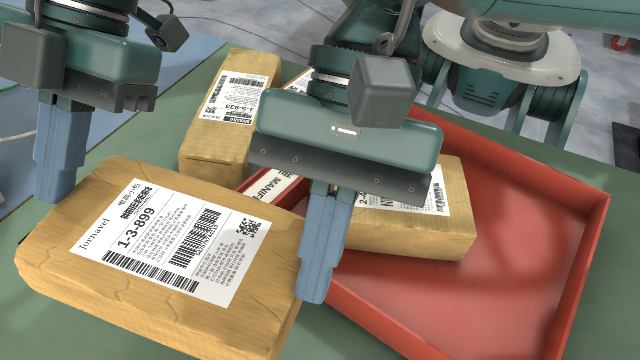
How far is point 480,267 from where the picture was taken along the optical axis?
0.466 m

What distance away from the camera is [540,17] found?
269mm

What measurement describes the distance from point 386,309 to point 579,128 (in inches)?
76.86

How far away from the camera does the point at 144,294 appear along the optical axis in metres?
0.288

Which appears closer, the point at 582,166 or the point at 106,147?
the point at 106,147

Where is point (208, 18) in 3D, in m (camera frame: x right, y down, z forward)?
(-0.605, -0.877, 2.391)

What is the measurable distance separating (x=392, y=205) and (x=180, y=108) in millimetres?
343

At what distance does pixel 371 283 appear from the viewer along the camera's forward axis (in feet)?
1.447

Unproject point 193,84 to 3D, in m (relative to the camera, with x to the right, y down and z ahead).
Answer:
(-0.190, -0.143, 0.660)

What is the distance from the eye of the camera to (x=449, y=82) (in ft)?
3.065

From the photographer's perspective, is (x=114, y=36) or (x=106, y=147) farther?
(x=106, y=147)

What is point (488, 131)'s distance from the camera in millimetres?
642

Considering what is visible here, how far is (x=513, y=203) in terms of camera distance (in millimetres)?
534

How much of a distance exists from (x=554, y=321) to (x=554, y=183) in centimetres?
18.3

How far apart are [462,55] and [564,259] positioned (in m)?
0.481

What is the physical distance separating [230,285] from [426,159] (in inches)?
6.06

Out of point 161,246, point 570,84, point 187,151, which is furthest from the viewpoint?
point 570,84

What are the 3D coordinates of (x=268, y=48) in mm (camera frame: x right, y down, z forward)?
(-262, -669, 2239)

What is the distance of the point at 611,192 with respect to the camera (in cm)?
57.4

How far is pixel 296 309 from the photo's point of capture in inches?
13.07

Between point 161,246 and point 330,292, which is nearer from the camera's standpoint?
point 161,246

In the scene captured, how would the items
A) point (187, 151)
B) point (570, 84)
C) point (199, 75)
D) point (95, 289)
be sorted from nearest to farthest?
point (95, 289) → point (187, 151) → point (199, 75) → point (570, 84)

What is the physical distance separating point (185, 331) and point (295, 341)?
0.474 feet
